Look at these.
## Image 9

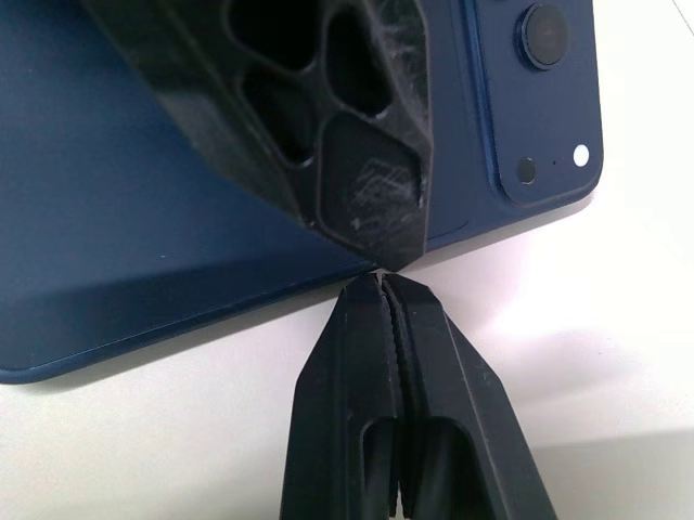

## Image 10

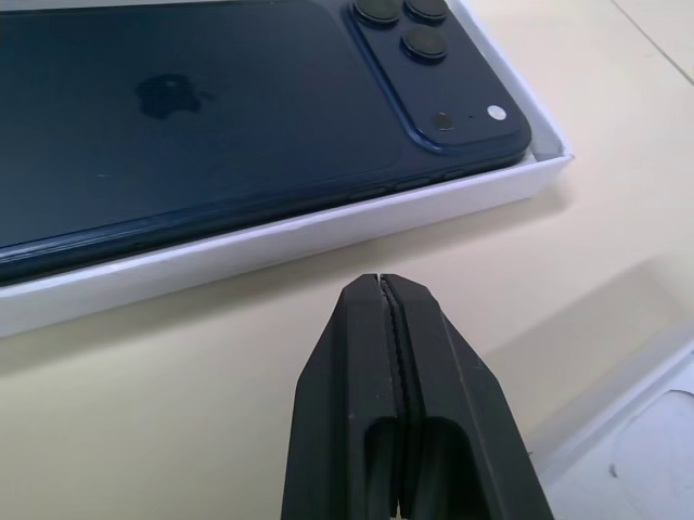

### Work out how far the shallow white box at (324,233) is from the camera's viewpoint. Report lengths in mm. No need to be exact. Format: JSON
{"result_mm": 112}

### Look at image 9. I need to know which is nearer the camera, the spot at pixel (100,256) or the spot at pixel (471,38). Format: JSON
{"result": "spot at pixel (100,256)"}

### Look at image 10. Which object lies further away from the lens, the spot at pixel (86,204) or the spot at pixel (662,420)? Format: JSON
{"result": "spot at pixel (662,420)"}

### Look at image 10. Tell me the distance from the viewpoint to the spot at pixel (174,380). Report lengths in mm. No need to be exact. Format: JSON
{"result_mm": 103}

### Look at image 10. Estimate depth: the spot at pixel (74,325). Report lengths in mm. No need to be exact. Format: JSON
{"result_mm": 103}

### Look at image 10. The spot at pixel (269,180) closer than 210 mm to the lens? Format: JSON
{"result": true}

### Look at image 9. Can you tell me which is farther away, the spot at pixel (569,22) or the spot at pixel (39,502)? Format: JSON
{"result": "spot at pixel (569,22)"}

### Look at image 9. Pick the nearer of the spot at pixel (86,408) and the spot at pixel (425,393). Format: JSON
{"result": "spot at pixel (425,393)"}

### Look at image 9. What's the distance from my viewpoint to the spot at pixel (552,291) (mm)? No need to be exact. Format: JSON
{"result_mm": 128}

